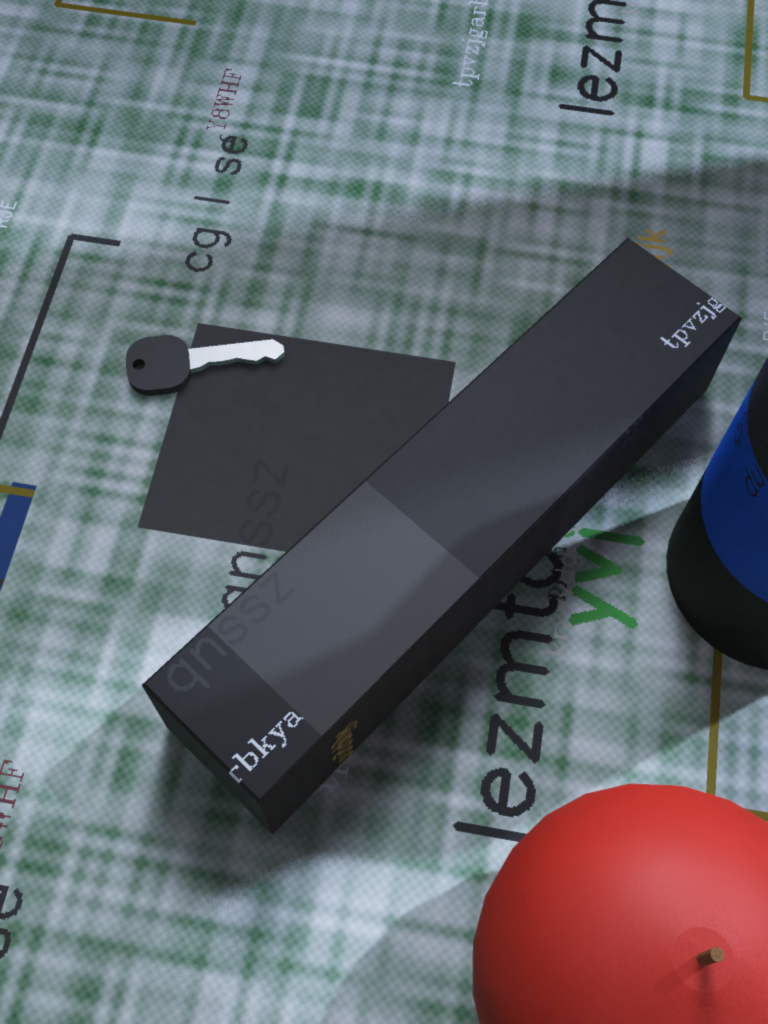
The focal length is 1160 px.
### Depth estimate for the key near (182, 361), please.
~0.36 m.

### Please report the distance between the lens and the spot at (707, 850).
~0.23 m.

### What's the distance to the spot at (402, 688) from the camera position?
~0.31 m.

